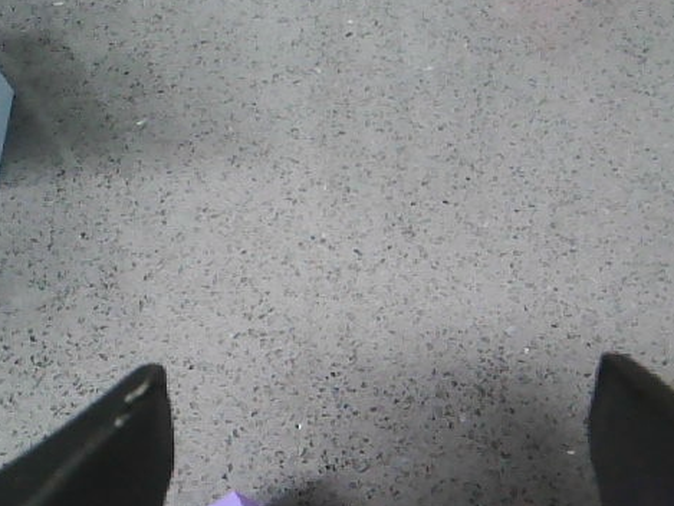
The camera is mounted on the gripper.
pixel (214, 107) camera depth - 365 millimeters
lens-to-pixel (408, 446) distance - 291 millimeters
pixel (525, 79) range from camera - 364 millimeters
